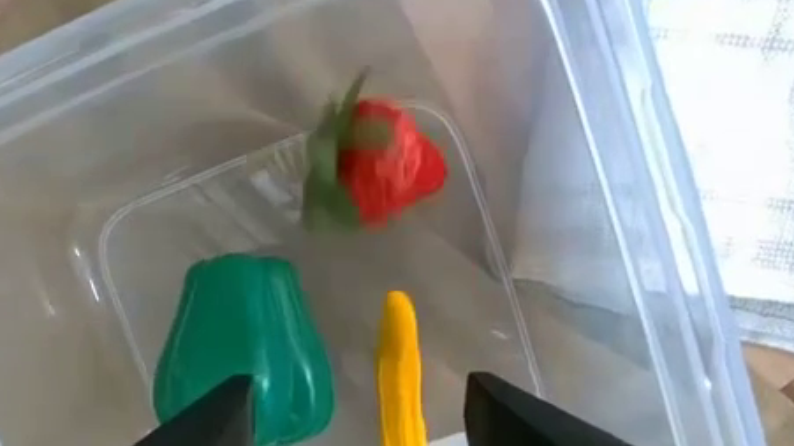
After turning this image a quarter turn counterclockwise, is the pepper at pixel x=242, y=332 above or below the small red toy strawberry at pixel x=379, y=166?
below

If someone named the wrong side of the pepper at pixel x=242, y=332 for the small red toy strawberry at pixel x=379, y=166 from the camera's view, which side would the error say: right or left?
left

